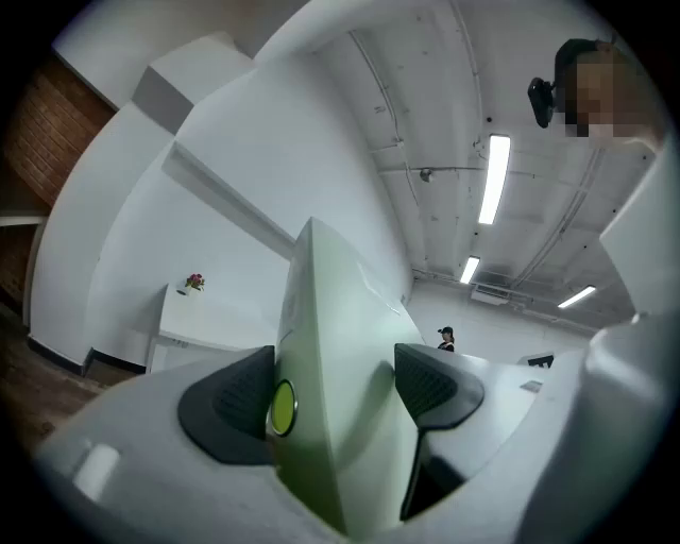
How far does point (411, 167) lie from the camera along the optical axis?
6.200 feet

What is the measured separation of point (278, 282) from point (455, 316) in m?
5.021

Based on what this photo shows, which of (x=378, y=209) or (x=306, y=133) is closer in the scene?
(x=306, y=133)

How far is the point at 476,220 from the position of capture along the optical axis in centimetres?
232.8

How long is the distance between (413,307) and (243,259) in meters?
4.997

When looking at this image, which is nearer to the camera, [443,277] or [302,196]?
[302,196]

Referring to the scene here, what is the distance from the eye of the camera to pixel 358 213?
1.983 m

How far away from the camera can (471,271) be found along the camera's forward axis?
287.1 cm

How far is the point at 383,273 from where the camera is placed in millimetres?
2960

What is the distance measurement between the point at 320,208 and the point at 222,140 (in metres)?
0.978

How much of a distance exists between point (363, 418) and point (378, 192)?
8.594 ft

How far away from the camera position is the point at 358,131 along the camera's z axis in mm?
1647

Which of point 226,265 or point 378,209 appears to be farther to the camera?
point 378,209

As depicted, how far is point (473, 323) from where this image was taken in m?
3.797

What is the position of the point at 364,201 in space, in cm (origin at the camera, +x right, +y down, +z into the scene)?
(33.3, -92.6, 205.2)

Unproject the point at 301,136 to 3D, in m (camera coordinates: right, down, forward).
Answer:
(-0.335, -1.147, 1.123)

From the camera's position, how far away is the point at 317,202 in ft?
4.715

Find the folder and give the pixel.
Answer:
[340, 351]
